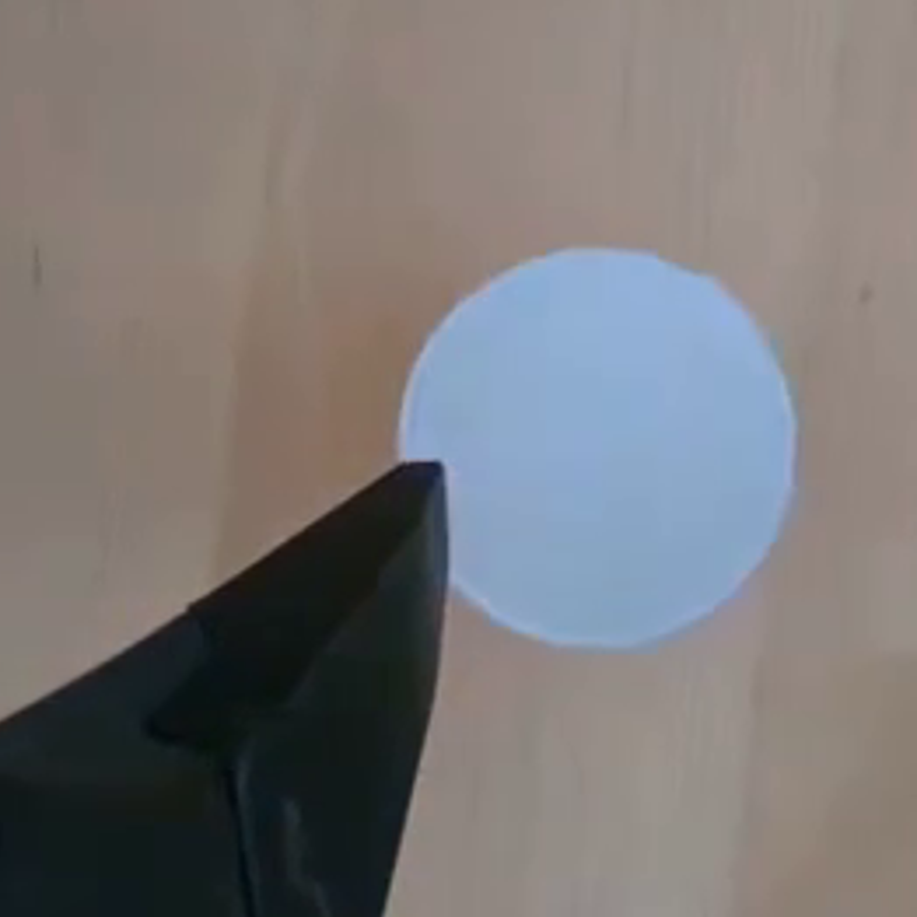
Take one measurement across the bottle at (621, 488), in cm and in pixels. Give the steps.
True span ≈ 4.3 cm
Endpoints: (534, 262), (676, 631)
Span in the image = √((676 − 534)² + (631 − 262)²) = 395 px
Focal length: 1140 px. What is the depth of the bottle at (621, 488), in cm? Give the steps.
Distance from the camera = focal length × true span / span in the image = 1140 × 4.3 / 395 = 12.4 cm
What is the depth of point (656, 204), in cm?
19.4
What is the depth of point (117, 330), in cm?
18.5
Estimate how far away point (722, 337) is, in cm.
12.4
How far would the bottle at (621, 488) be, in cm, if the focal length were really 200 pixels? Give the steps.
Distance from the camera = focal length × true span / span in the image = 200 × 4.3 / 395 = 2.2 cm
